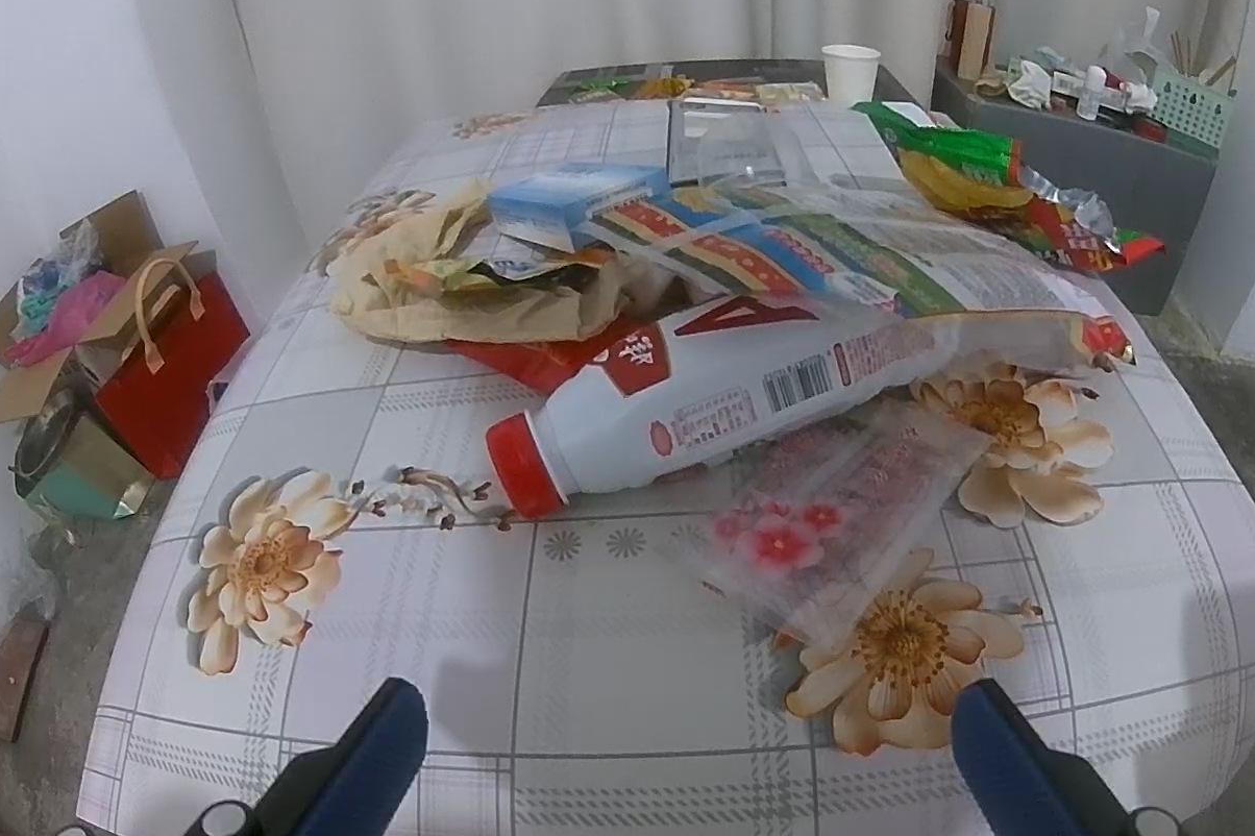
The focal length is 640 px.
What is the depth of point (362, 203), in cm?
47.8
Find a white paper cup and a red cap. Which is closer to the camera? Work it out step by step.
White paper cup: pixel (851, 67), depth ≈ 61.6 cm
Red cap: pixel (510, 443), depth ≈ 21.4 cm
Comparison: 21.4 < 61.6
Closer: red cap
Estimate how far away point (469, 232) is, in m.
0.40
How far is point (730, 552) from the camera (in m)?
0.23
